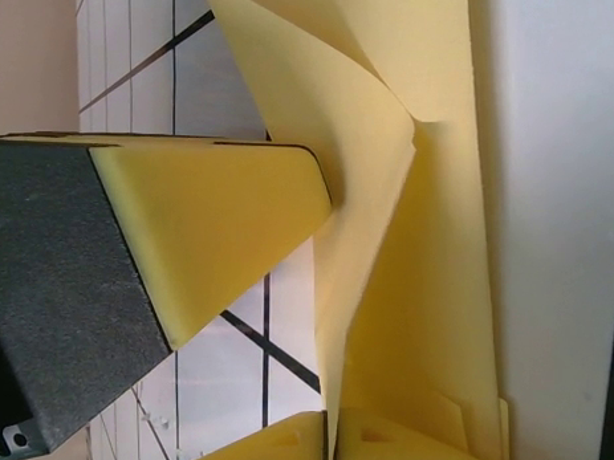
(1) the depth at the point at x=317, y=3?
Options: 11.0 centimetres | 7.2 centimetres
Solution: 11.0 centimetres
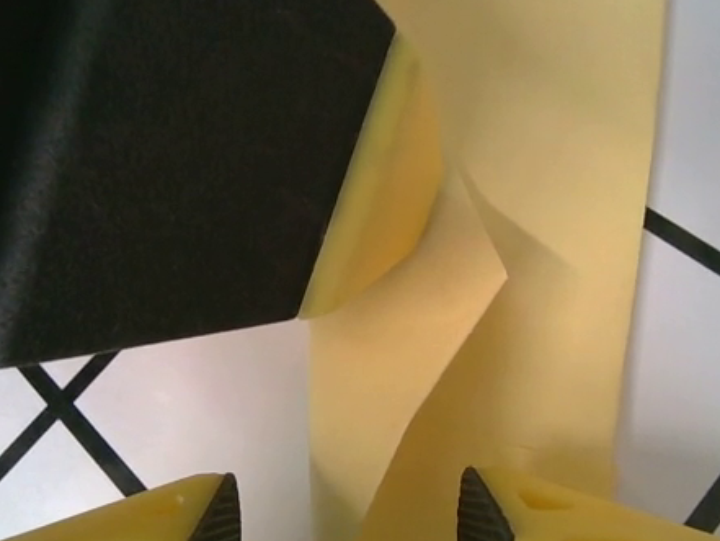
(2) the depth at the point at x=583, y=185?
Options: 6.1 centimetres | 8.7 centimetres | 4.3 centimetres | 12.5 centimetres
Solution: 12.5 centimetres
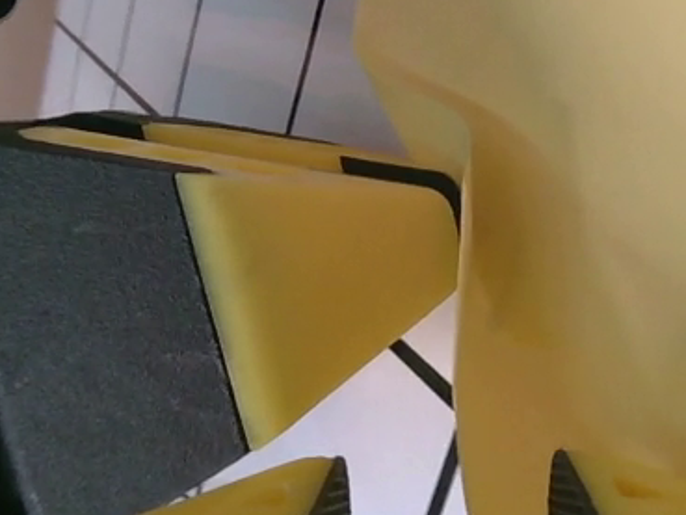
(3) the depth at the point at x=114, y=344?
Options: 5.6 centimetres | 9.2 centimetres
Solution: 9.2 centimetres
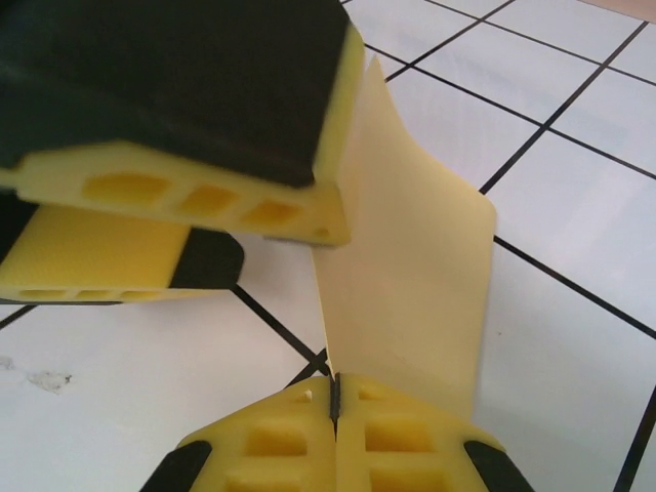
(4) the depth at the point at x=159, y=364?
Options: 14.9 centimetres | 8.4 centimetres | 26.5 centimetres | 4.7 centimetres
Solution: 14.9 centimetres
